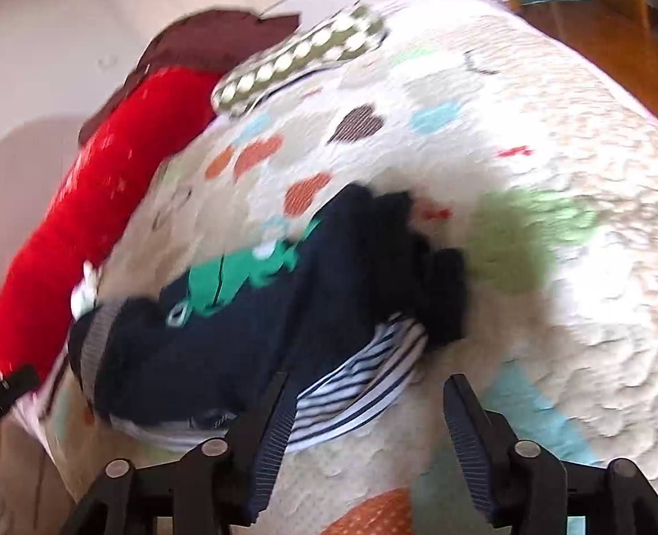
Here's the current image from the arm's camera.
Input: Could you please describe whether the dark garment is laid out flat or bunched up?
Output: The dark garment is bunched up rather than laid out flat.
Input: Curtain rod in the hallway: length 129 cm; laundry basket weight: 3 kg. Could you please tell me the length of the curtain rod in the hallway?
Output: 129 cm
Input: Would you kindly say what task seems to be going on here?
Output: The gripper seems to be about to pick up or fold the clothing lying on the bed.
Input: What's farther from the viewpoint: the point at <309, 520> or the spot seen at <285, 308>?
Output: spot seen at <285, 308>
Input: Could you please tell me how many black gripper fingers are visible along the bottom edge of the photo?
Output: There are two black gripper fingers along the bottom edge.
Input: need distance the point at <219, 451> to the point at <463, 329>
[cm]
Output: 13.1
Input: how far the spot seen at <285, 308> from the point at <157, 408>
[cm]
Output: 13.5
